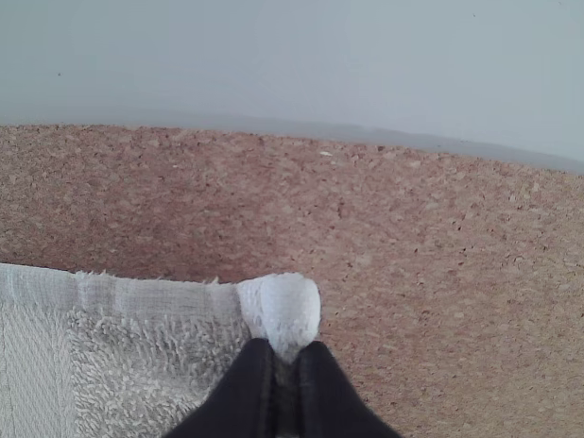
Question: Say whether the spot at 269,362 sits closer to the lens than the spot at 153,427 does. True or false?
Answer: true

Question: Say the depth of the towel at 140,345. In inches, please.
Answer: 4.2in

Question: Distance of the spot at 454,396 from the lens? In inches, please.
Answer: 4.0in

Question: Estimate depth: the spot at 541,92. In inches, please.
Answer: 4.1in

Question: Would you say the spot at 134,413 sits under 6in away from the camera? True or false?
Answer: true

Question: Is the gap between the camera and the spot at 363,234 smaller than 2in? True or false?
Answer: false

